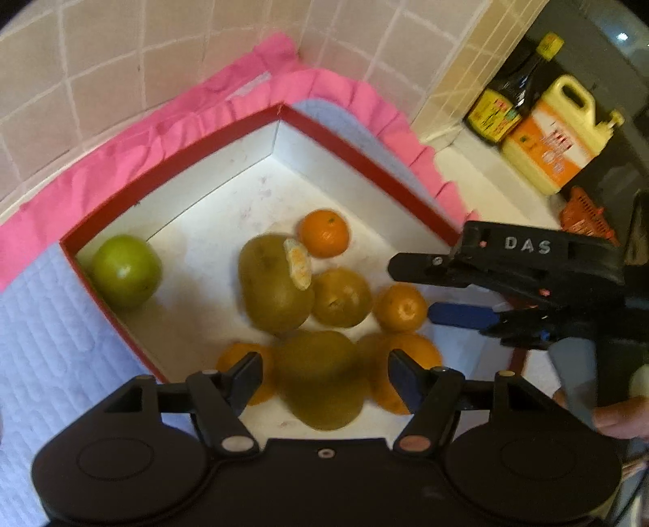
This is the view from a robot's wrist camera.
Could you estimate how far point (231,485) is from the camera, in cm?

4.8

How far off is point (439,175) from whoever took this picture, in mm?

332

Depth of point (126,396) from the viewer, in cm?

7.5

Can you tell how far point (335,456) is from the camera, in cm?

5.8

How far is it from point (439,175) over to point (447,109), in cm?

12.3

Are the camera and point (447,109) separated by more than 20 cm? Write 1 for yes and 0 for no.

1

